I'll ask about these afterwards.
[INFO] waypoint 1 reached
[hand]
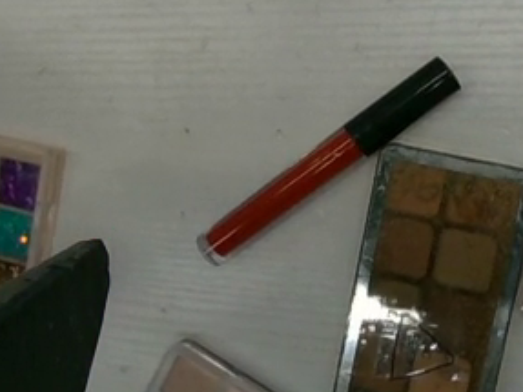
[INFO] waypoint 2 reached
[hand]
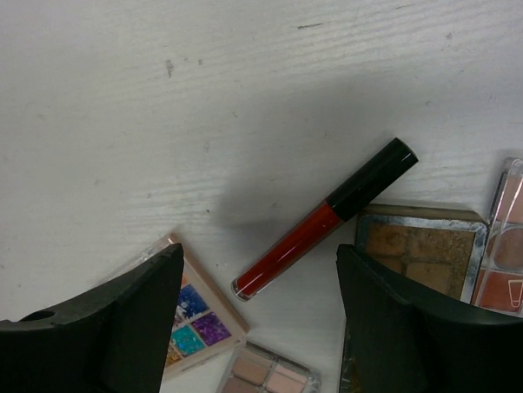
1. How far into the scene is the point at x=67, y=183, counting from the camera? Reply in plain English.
18.1 centimeters, roughly.
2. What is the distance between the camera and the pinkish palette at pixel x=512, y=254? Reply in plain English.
The camera is 14.0 centimeters from the pinkish palette at pixel x=512, y=254.
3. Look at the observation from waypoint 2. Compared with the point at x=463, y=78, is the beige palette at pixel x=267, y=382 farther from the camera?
Yep
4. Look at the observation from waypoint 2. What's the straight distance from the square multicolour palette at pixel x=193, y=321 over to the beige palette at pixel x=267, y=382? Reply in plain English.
Roughly 5.4 centimeters in a straight line.
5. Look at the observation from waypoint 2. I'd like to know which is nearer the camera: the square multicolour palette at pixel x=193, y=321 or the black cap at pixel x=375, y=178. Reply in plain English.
The black cap is closer.
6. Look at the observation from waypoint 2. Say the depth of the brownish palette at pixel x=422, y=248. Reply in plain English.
The camera is 14.5 centimeters from the brownish palette at pixel x=422, y=248.
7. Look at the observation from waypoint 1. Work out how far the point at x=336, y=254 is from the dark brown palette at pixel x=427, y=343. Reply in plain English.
Estimated: 4.2 centimeters.
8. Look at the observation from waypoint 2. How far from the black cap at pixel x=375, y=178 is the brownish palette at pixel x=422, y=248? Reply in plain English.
Around 3.8 centimeters.
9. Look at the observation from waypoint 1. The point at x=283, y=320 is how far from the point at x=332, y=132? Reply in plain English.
Estimated: 6.8 centimeters.
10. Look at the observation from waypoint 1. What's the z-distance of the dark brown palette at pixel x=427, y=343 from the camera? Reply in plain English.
Roughly 23.7 centimeters.
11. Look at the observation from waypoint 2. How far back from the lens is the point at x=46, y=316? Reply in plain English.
7.5 centimeters from the camera.
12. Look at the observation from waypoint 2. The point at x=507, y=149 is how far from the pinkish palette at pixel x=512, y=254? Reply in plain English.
Around 4.4 centimeters.
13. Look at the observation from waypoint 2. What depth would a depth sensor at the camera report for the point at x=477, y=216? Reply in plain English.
That's 14.0 centimeters.
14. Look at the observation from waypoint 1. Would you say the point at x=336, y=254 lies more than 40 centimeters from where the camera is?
Nope
